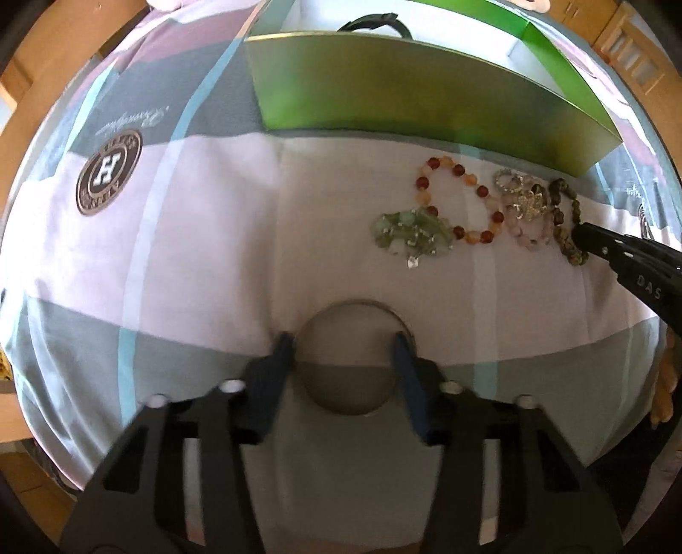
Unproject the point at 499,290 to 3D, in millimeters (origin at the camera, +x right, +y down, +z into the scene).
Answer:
(95, 12, 136)

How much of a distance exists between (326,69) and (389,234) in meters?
0.10

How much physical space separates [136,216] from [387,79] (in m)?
0.18

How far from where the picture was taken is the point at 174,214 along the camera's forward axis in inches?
5.36

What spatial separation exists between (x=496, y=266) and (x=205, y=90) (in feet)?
0.85

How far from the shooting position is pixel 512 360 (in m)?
0.13

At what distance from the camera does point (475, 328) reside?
13.1 centimetres

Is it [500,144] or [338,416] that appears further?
[500,144]

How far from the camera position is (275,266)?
0.13 m

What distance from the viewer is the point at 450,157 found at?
153 millimetres

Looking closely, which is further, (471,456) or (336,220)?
(336,220)

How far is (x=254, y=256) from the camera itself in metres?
0.13

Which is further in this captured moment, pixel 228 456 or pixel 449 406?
pixel 449 406

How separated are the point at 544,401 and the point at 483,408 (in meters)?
0.12

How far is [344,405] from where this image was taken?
4.67 inches

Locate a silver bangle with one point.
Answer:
[356, 304]

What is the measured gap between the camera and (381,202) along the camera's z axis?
5.65 inches

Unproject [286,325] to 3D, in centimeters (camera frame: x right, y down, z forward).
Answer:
(-2.7, 2.7, 12.7)
